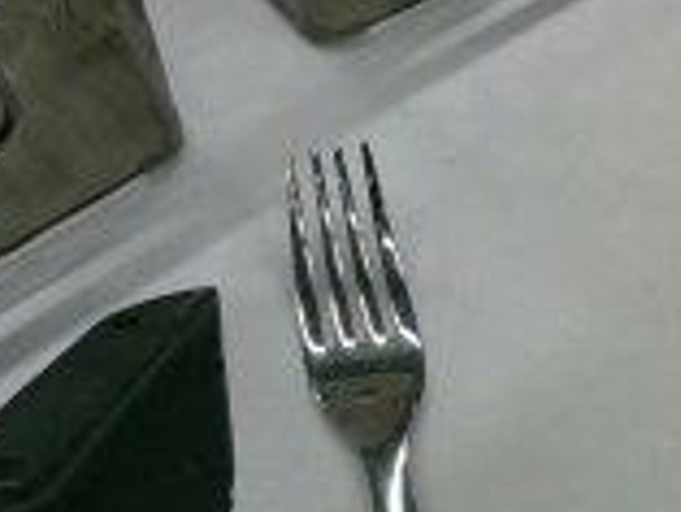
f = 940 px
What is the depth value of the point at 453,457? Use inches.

roughly 7.3 in

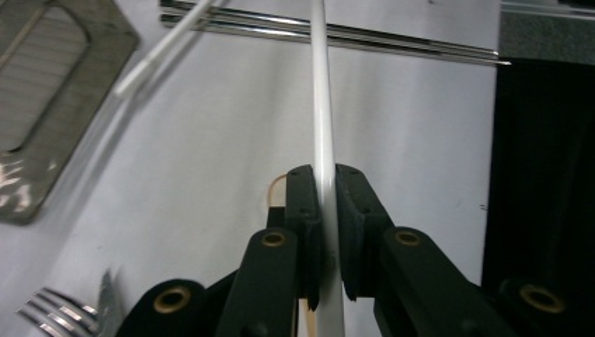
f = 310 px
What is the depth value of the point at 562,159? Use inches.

roughly 7.6 in

